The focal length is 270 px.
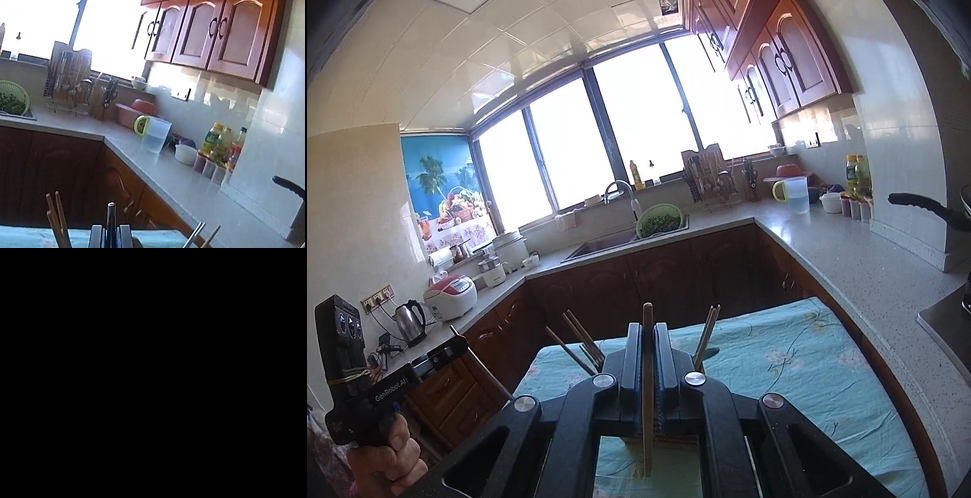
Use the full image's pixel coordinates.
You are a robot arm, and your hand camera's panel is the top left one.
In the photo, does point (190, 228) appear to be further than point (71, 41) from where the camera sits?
No

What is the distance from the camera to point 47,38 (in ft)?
6.108

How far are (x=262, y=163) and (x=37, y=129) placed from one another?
997 mm

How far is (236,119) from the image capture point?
1.463m

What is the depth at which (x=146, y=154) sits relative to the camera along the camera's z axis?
1.354m

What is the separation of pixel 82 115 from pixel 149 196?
91.9 cm

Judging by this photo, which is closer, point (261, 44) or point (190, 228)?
point (190, 228)

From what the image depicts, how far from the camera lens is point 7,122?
113.8 centimetres

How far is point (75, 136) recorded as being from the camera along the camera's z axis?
132.7 cm

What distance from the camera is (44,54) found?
186.7 centimetres

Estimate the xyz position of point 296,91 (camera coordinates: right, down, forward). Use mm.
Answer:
(552, -138, 956)

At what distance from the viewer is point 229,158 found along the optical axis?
1.306 metres

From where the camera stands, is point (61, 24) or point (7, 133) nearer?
point (7, 133)

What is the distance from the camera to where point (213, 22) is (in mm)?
1370

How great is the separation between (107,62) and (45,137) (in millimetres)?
1088

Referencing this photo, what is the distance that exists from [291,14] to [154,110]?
1187mm

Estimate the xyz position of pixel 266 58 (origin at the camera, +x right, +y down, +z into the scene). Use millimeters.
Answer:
(475, -279, 1063)
